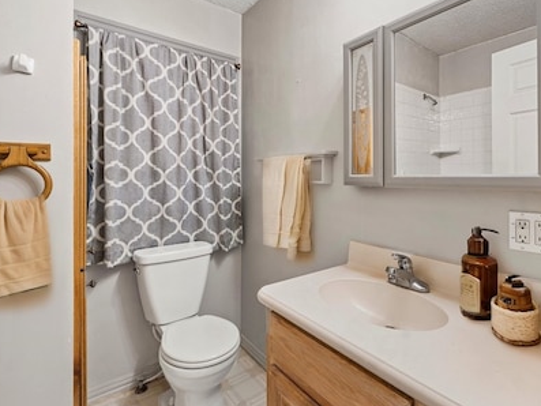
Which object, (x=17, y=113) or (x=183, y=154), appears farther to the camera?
(x=183, y=154)

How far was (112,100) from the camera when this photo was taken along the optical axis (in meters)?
1.62

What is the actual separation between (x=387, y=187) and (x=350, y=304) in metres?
0.45

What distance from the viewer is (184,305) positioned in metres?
1.77

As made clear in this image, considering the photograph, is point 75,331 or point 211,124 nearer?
point 75,331

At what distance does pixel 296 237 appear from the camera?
1.51 metres

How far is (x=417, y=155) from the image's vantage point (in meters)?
1.01

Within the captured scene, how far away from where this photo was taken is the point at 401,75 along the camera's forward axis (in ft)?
3.37

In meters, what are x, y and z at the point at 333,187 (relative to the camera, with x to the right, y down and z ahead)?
(0.30, -0.08, 1.40)

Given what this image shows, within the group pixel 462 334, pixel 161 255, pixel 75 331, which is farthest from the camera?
pixel 161 255

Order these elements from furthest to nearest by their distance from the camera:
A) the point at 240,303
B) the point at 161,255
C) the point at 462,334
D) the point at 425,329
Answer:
the point at 240,303
the point at 161,255
the point at 425,329
the point at 462,334

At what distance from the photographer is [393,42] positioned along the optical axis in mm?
1015

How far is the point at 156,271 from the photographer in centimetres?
168

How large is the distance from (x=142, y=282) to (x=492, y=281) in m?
1.54

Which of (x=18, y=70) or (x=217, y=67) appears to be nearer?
(x=18, y=70)

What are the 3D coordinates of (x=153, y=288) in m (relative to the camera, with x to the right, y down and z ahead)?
(-0.57, 0.41, 1.68)

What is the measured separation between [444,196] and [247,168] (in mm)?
1338

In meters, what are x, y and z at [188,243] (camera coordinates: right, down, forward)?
(-0.45, 0.22, 1.89)

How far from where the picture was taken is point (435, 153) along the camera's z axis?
3.13 ft

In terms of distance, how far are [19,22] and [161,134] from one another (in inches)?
31.8

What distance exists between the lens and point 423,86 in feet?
3.19

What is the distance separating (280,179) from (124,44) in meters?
1.08

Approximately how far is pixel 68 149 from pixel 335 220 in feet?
3.44
